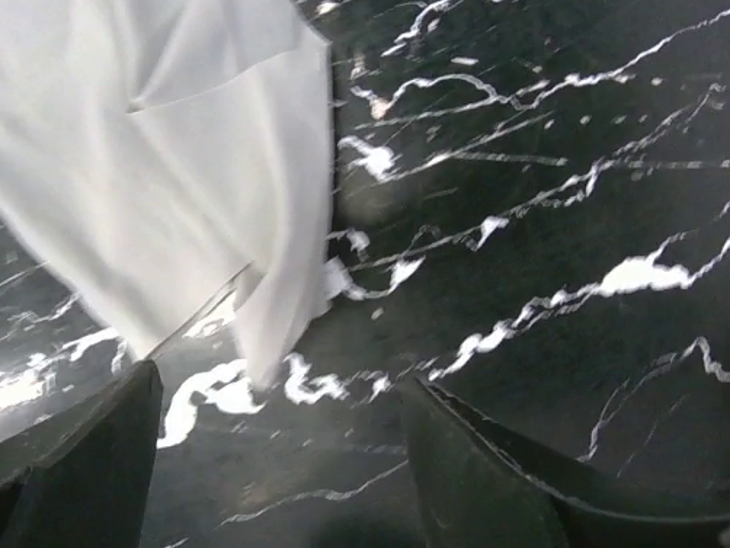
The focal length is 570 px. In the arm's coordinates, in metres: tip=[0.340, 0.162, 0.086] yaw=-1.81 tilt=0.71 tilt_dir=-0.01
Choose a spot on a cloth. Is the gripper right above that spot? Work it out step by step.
Cloth: pixel (134, 103)
Where the gripper would land: (312, 327)
Offset right in the image ≈ -0.069 m
Offset up in the image ≈ 0.086 m
Image right, in the arm's axes = (cos(yaw), sin(yaw)) = (cos(-1.81), sin(-1.81)) = (-0.237, -0.972)
Image up, in the arm's axes = (-sin(yaw), cos(yaw)) = (0.972, -0.237)
Move = offset right × image right + offset up × image up = -0.069 × (-0.237, -0.972) + 0.086 × (0.972, -0.237) = (0.100, 0.047) m
Goal = tip + move = (0.340, 0.162) + (0.100, 0.047) = (0.440, 0.209) m
Length of the move = √(0.100² + 0.047²) = 0.110 m
Lined up (within 0.02 m)? 0.110 ≥ 0.02, so no
